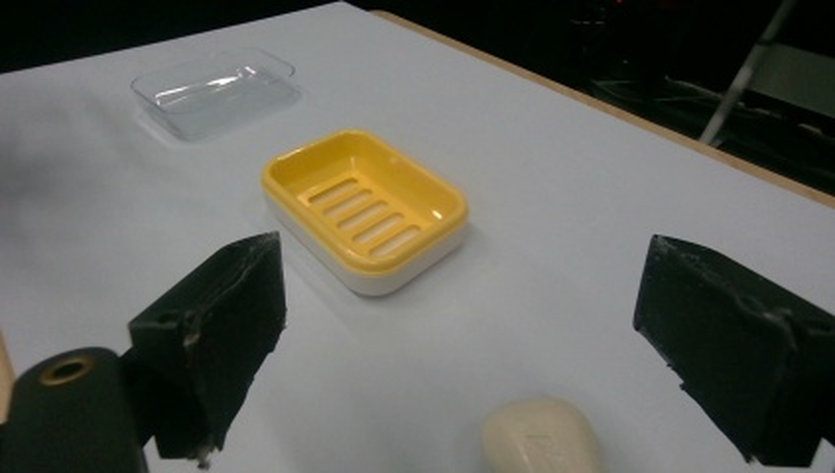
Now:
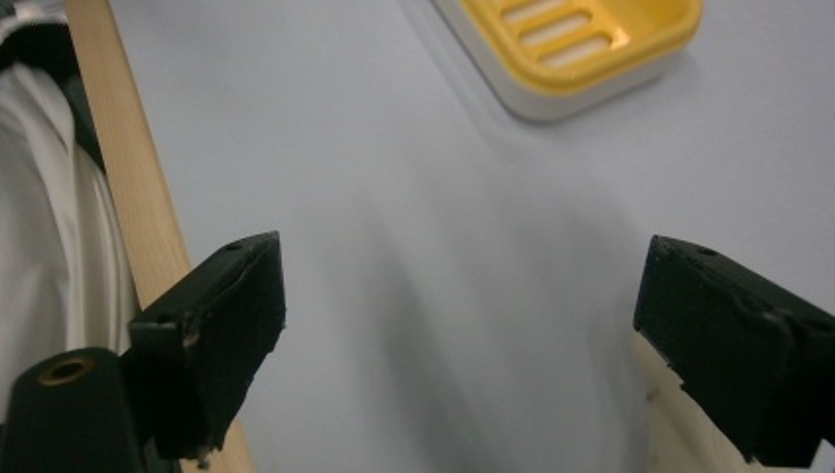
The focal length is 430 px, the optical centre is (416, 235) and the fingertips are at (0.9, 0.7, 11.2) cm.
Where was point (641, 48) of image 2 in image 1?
[439, 227]
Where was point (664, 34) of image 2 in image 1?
[452, 216]
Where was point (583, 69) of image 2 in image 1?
[403, 250]
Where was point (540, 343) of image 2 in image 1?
out of view
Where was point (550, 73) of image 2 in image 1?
[380, 259]
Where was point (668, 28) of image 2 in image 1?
[450, 214]
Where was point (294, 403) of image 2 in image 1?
out of view
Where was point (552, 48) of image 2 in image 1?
[379, 242]
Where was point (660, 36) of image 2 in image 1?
[450, 218]
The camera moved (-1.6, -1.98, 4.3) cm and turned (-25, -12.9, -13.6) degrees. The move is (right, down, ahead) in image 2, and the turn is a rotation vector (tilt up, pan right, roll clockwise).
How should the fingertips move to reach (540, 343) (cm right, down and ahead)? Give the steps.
Match in image 1: out of view, so can't triangulate
Depth ≈ 17.3 cm
Right of the camera = (x − centre x) × depth / focal length = (540 − 416) × 17.3 / 430 = 5.0 cm
Down from the camera = (y − centre y) × depth / focal length = (343 − 235) × 17.3 / 430 = 4.3 cm
Offset = (right, down, depth) − fingertips = (5.0, 4.3, 17.3) − (0.9, 0.7, 11.2) = (4.1, 3.6, 6.1) cm
Is that point where the fingertips would close? no
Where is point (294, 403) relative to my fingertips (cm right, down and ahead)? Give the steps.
Match in image 1: out of view, so can't triangulate
Depth ≈ 16.7 cm
Right of the camera = (x − centre x) × depth / focal length = (294 − 416) × 16.7 / 430 = -4.7 cm
Down from the camera = (y − centre y) × depth / focal length = (403 − 235) × 16.7 / 430 = 6.5 cm
Offset = (right, down, depth) − fingertips = (-4.7, 6.5, 16.7) − (0.9, 0.7, 11.2) = (-5.6, 5.8, 5.5) cm
Is that point where the fingertips would close? no
